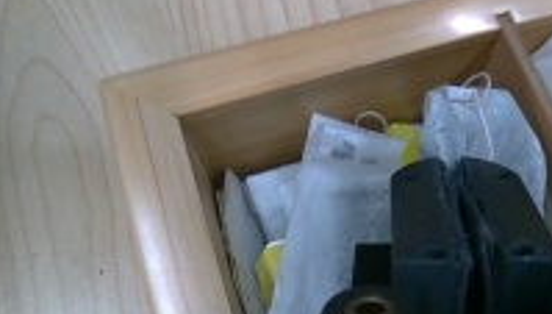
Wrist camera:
> What's the camera's distance to pixel (220, 34)? Tell me briefly.
Depth: 21.0cm.
> How far is it from the white tea bag at (478, 126) over to pixel (90, 56)? Tell me briefly.
Somewhere around 14.7cm.
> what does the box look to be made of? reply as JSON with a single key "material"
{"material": "wood"}
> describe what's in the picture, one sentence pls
A black gripper is over an open wooden box with compartments holding white tea bags with strings and some yellow tags, on a light wood-grain surface.
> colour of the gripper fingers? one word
Black
